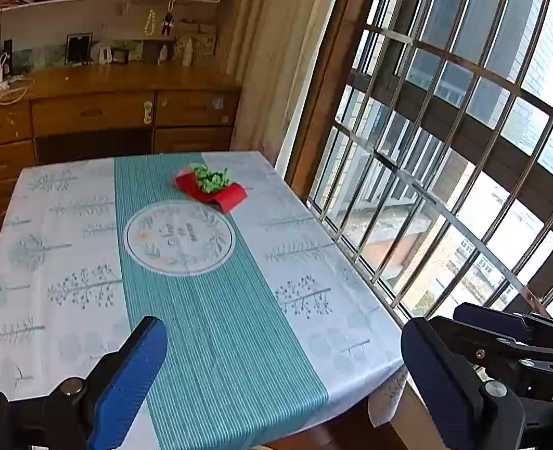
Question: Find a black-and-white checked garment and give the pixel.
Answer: No black-and-white checked garment visible

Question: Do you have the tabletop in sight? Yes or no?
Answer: Yes

